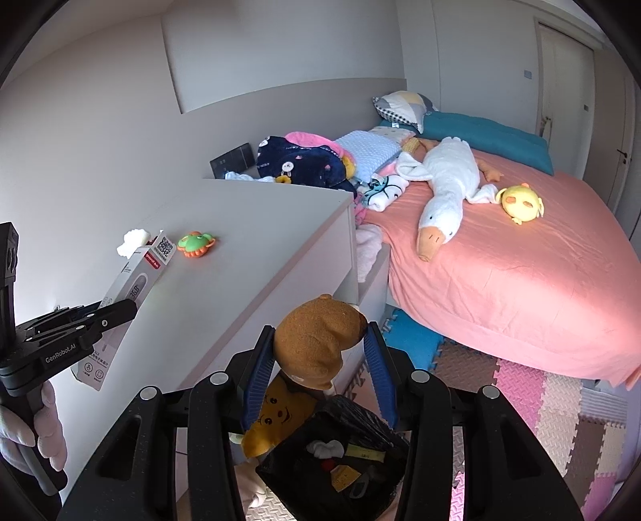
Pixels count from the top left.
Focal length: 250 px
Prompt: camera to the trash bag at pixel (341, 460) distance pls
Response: 63.3 centimetres

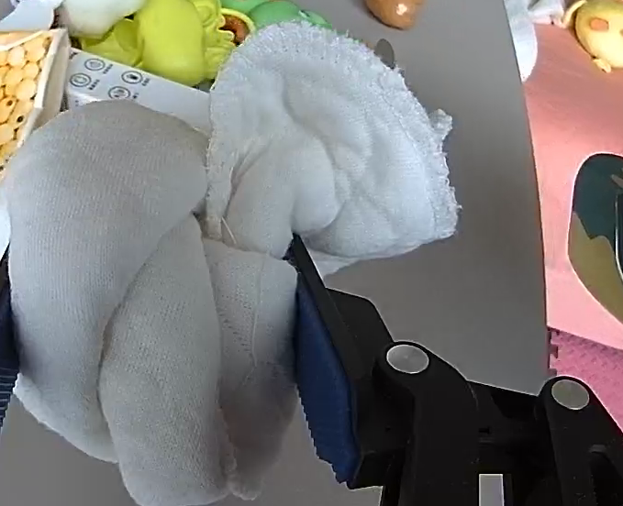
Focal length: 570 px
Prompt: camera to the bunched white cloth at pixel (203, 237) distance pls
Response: 9.7 centimetres

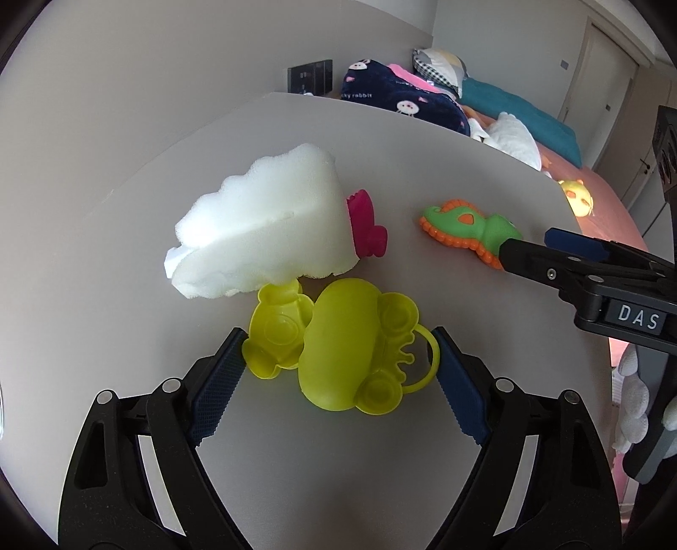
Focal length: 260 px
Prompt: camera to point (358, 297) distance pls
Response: 10.0 centimetres

